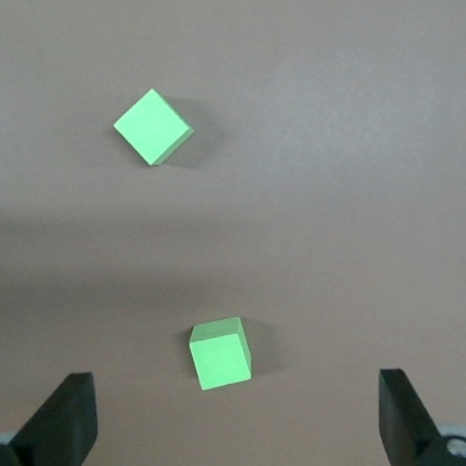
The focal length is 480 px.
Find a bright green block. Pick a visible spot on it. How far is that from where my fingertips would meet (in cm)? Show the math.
Where the fingertips would meet: at (239, 376), depth ≈ 16.4 cm
Bright green block: at (152, 127), depth ≈ 53.1 cm
Forward = object depth − fingertip depth = 53.1 − 16.4 = 36.7 cm
Right of the fingertips ≈ -12.0 cm
Down from the fingertips ≈ -14.1 cm
Total distance = √(forward² + right² + down²) = √(36.7² + (-12.0)² + (-14.1)²) = 41.1 cm
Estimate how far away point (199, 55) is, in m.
0.588
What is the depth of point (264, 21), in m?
0.586
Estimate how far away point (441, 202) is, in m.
0.613
